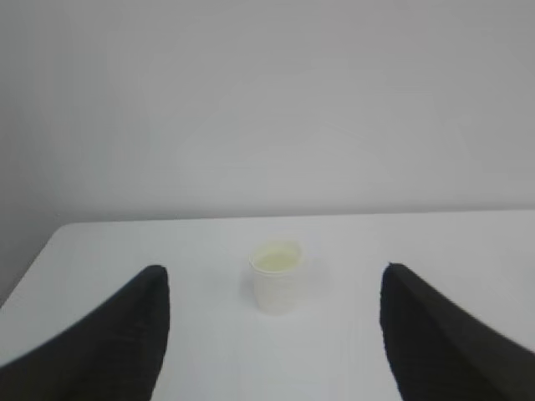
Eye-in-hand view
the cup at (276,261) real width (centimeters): 5
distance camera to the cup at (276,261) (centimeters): 56
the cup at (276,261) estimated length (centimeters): 10
